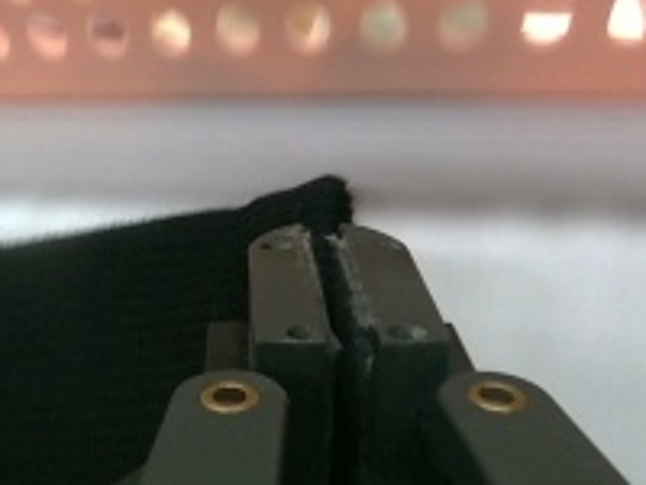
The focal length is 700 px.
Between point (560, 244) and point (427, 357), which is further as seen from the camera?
point (560, 244)

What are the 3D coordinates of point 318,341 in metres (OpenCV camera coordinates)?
(-0.001, 0.011, 0.078)

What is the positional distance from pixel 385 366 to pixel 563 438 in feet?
0.064

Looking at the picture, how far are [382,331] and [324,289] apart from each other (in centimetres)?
1.6

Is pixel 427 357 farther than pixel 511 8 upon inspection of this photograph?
No

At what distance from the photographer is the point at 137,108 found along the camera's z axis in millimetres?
169

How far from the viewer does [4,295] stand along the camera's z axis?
131 mm

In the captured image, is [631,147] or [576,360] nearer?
[576,360]

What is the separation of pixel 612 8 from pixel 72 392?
0.113 meters

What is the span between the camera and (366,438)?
81 mm

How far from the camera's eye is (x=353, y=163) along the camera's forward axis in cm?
14.8

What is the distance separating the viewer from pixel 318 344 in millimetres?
78

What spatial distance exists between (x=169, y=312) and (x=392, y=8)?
0.070m

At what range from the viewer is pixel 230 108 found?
0.164 meters

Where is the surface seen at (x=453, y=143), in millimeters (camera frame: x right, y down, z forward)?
(27, -20, 148)

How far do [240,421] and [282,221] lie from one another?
6.4 cm

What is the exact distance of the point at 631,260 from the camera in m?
0.127

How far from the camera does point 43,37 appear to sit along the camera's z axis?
0.153 meters

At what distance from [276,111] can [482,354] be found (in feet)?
0.240

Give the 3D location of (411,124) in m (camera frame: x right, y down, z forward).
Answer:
(0.019, -0.025, 0.152)

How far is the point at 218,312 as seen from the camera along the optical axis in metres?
0.115

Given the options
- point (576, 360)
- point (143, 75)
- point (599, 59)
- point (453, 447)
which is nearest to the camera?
point (453, 447)

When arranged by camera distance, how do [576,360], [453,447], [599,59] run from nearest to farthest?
[453,447] → [576,360] → [599,59]
